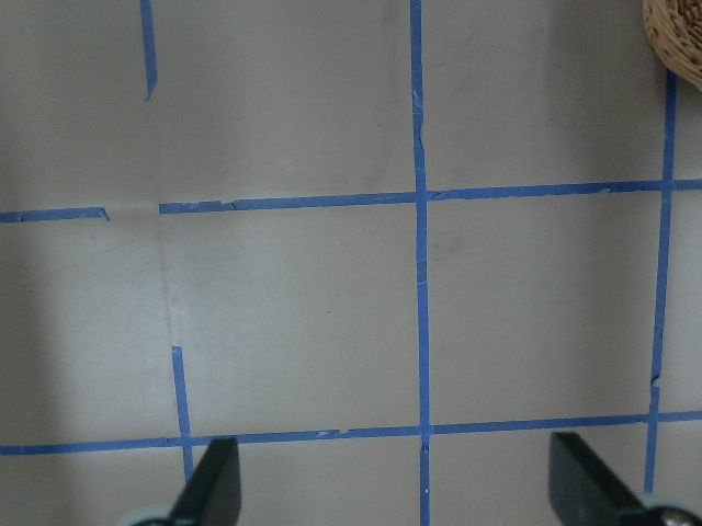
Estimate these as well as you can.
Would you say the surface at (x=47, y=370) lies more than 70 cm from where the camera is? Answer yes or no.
No.
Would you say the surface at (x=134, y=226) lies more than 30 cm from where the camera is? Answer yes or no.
Yes.
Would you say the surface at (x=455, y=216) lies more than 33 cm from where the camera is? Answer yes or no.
Yes.
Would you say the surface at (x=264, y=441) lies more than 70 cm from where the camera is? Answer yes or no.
No.
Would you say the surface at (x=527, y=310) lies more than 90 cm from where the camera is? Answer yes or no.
No.
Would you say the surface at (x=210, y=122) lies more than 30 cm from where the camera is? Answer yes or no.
Yes.
